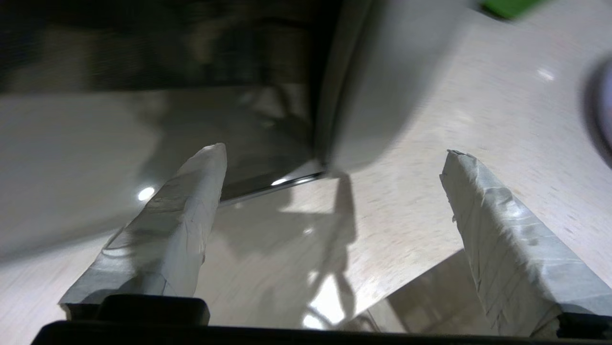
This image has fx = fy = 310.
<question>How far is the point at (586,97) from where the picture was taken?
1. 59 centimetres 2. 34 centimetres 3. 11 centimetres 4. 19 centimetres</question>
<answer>2</answer>
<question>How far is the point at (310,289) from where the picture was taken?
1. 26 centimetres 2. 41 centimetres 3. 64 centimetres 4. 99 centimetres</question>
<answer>1</answer>
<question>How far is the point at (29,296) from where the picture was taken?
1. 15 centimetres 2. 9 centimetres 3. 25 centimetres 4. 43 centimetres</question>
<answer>3</answer>
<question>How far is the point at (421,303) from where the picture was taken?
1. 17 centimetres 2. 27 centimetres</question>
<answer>2</answer>
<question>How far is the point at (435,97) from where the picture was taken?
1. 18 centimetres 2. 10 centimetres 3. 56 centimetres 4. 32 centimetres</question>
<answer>4</answer>
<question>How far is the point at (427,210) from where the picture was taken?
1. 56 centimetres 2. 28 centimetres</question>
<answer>2</answer>
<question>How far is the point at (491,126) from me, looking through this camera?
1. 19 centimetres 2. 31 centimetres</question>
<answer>2</answer>
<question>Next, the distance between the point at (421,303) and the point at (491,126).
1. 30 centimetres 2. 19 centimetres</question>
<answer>2</answer>
